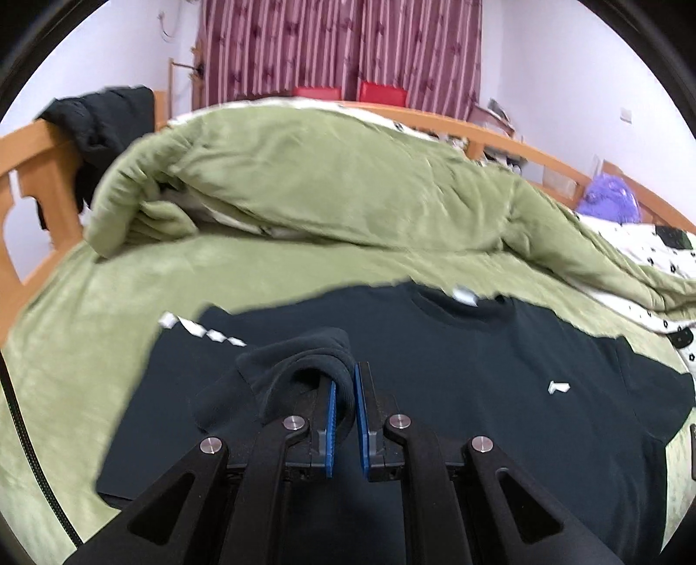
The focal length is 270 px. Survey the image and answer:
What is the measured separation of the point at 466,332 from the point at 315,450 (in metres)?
0.28

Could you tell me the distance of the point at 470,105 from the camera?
163.2 centimetres

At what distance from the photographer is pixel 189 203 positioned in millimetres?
447

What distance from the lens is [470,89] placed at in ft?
5.05

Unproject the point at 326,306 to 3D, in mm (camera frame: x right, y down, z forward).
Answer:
(-21, 5, 320)

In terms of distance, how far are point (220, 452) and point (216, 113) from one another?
0.55 meters

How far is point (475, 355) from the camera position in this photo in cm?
27.1

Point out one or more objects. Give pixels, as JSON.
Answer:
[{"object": "green bed cover", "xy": [86, 313]}]

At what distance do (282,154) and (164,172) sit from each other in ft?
0.76

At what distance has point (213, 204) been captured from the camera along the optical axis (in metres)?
0.43

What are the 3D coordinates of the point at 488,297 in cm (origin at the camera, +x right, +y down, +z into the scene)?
(22.2, -0.8, 36.9)

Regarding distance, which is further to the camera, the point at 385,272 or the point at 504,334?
the point at 385,272

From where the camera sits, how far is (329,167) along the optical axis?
445 millimetres

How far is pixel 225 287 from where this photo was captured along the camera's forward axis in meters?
0.35

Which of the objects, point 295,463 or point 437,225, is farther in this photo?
point 437,225

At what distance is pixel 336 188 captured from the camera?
442 millimetres

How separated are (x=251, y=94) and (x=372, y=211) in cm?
194.7

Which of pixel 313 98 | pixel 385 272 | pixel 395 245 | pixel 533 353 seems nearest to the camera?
pixel 533 353
